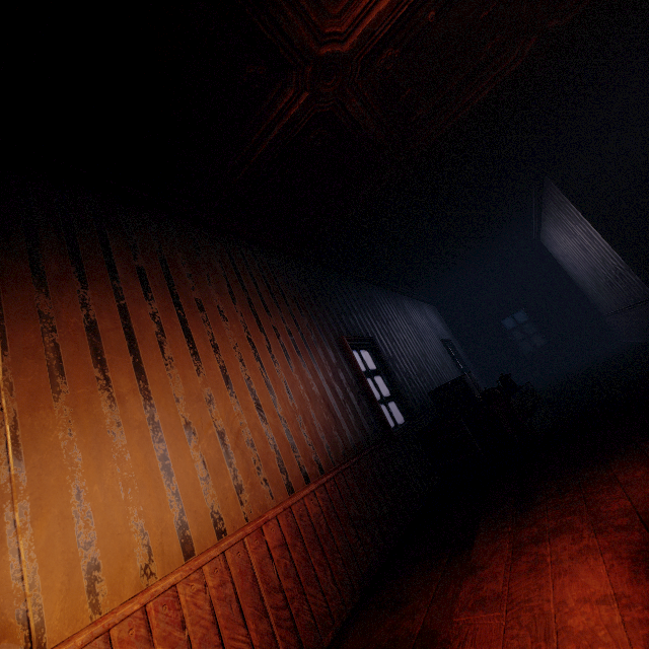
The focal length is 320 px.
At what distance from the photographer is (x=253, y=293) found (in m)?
3.63

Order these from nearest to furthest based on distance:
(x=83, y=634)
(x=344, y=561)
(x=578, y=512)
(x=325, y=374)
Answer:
(x=83, y=634) → (x=578, y=512) → (x=344, y=561) → (x=325, y=374)

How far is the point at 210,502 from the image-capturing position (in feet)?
6.66

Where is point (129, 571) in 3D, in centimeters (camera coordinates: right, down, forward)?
(-94, 119, 157)

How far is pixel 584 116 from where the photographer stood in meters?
5.48

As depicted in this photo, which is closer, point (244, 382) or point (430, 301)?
point (244, 382)

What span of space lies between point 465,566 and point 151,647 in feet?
6.14

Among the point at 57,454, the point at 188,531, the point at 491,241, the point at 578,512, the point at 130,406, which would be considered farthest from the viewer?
the point at 491,241

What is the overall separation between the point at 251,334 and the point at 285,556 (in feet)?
6.10

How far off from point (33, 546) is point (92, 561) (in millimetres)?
250

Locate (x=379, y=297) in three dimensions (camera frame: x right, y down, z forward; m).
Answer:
(1.24, -0.60, 7.30)

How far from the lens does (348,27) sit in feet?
8.86

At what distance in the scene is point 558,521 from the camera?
2.15 meters

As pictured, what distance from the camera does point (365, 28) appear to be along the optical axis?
276 cm

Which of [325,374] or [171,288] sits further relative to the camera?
[325,374]

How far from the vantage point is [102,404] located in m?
1.88

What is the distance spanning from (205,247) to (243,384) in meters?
1.58

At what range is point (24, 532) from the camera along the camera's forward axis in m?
1.38

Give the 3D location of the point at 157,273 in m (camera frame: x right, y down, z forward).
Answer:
(-1.41, -0.43, 2.74)

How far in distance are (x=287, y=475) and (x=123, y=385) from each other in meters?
1.39

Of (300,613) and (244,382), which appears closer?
(300,613)

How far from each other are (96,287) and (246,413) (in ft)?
4.65

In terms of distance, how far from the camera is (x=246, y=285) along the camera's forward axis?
363cm
